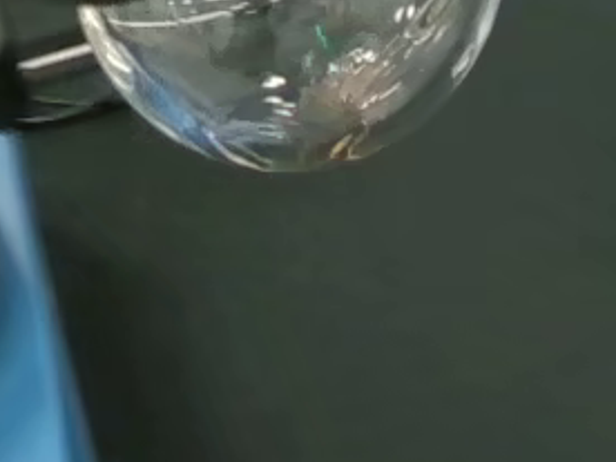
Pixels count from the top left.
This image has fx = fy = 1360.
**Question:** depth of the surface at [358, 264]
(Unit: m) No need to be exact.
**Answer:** ~0.38 meters

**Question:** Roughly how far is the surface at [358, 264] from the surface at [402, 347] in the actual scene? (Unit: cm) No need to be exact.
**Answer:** ~3 centimeters

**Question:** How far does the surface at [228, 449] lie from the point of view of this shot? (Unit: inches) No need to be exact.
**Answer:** ~14 inches

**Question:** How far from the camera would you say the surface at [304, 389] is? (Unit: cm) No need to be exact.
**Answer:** ~35 centimeters

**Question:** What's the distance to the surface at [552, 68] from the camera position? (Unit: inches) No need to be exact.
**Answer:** ~17 inches

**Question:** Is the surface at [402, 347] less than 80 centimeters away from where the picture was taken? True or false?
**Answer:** True

